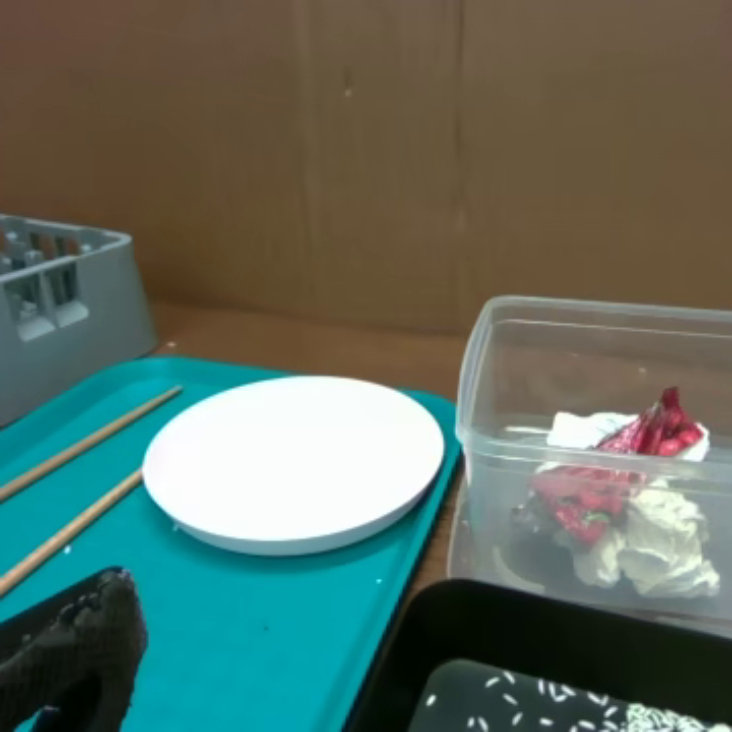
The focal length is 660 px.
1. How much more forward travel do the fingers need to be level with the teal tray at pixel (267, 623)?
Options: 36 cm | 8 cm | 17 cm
17 cm
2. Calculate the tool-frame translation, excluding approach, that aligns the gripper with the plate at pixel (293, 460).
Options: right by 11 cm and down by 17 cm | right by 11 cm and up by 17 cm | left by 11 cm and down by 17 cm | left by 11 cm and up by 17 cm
left by 11 cm and down by 17 cm
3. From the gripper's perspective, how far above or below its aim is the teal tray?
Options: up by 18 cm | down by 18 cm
down by 18 cm
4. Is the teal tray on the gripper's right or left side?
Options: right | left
left
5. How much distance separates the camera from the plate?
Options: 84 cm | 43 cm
43 cm
